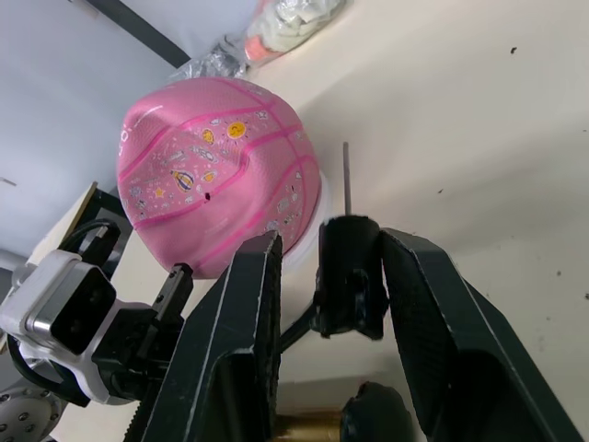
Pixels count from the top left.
Input: how far is point 479,231 from point 550,281 in real life
Output: ~4.5 cm.
Input: Range to point 479,231?
Output: ~20.0 cm.
Input: What distance separates point 174,245 from the camera?
Output: ~29.9 cm.
Input: is point 550,281 behind point 358,83 depth-wise
Reply YES or NO.
Output: NO.
Input: Say the depth of point 265,286.
Output: ~7.1 cm.
Input: Which lies at a shorter distance from the camera: point 145,320 or point 48,417?
Output: Point 145,320.
Input: What's the distance between point 265,286 and point 145,320?
Output: ~18.4 cm.
